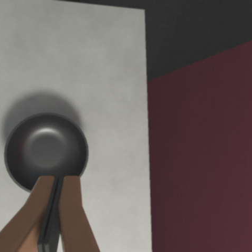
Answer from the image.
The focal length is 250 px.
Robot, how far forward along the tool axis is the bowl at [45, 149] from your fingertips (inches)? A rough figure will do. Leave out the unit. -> 9
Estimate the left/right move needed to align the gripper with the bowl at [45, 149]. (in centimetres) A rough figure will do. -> left 6
